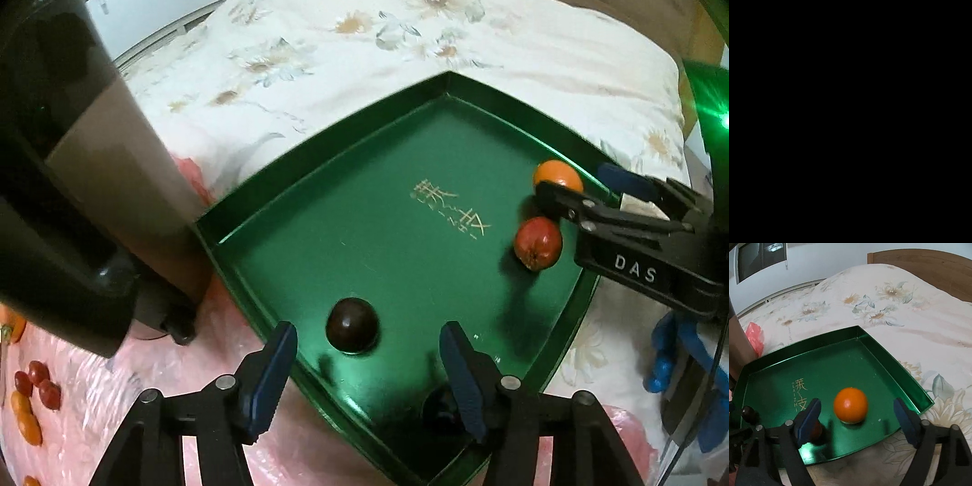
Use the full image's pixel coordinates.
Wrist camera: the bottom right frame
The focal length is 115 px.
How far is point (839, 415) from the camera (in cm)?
11.6
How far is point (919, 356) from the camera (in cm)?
20.4
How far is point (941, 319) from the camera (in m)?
0.274
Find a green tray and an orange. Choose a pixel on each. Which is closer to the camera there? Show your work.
Green tray: at (898, 372), depth ≈ 16.5 cm
Orange: at (851, 405), depth ≈ 11.4 cm
Compare the depths: 11.4 < 16.5
Closer: orange
